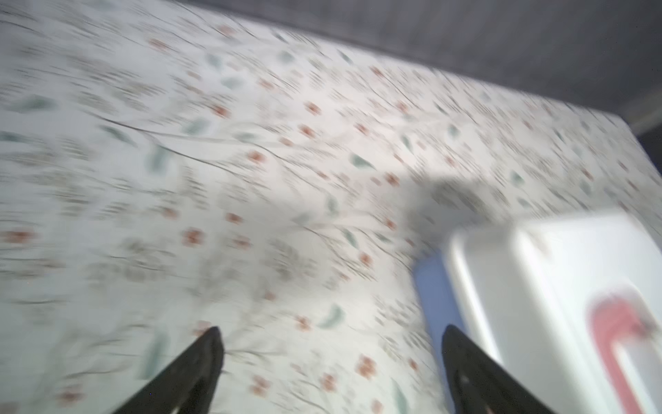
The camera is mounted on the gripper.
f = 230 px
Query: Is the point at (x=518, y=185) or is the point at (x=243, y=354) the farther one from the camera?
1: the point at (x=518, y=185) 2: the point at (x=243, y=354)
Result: 1
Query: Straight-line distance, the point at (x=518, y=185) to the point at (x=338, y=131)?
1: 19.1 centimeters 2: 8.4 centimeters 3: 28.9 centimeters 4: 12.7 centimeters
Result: 3
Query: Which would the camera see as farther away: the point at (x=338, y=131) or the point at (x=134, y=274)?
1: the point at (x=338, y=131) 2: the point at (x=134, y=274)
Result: 1
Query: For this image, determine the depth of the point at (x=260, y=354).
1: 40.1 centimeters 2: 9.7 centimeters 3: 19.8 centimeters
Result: 3
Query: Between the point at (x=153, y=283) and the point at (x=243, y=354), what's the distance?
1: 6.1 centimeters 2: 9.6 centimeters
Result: 2
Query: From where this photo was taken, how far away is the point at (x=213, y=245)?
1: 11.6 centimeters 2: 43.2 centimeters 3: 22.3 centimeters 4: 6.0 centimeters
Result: 3
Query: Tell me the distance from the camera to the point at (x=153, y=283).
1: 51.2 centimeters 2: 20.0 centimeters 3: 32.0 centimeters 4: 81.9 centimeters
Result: 2
